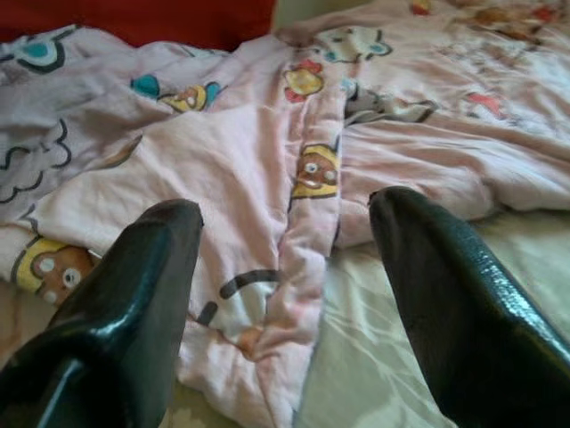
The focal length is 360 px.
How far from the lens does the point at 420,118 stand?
48.6 centimetres

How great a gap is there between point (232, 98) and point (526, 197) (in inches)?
15.25

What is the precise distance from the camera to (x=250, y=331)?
11.15 inches

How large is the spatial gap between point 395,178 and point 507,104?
0.312 meters

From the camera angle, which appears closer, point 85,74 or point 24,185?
point 24,185

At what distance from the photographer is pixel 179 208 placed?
8.8 centimetres

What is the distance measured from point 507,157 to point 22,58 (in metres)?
0.580

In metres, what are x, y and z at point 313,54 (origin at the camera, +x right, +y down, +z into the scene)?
(0.057, -0.292, 0.671)

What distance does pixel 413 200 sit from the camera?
8.3cm

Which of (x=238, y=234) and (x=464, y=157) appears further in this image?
(x=464, y=157)

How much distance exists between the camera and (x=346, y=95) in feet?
1.445

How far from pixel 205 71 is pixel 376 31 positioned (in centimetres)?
43.3

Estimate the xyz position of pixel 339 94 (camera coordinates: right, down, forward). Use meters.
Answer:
(0.070, -0.141, 0.436)

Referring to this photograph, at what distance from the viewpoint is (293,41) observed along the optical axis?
79.4cm

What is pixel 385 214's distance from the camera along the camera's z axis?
3.68 inches

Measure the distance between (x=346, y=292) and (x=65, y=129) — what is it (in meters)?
0.358

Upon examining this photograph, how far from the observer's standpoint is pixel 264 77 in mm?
587

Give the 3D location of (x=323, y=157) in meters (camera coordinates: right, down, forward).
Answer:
(0.043, -0.055, 0.375)

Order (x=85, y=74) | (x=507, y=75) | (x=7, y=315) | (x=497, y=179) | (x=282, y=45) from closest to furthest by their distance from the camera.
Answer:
(x=7, y=315) → (x=497, y=179) → (x=85, y=74) → (x=507, y=75) → (x=282, y=45)

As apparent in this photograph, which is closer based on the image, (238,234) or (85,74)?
(238,234)

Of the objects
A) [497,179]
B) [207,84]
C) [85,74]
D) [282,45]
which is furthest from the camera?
[282,45]

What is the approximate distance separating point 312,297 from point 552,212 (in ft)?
1.016

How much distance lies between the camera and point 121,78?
0.451 meters
